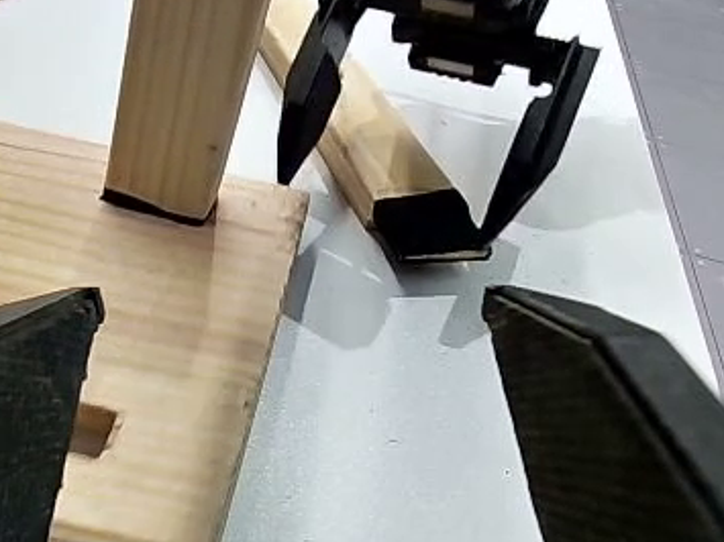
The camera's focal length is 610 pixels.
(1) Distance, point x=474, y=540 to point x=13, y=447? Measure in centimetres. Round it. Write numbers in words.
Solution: Fifteen centimetres
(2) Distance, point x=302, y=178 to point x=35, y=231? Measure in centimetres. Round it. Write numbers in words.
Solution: Thirteen centimetres
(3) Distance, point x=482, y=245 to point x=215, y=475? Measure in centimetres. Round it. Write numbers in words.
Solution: Fourteen centimetres
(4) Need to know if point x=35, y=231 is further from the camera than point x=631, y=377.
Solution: Yes
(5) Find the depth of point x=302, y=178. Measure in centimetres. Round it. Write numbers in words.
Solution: Twenty-eight centimetres
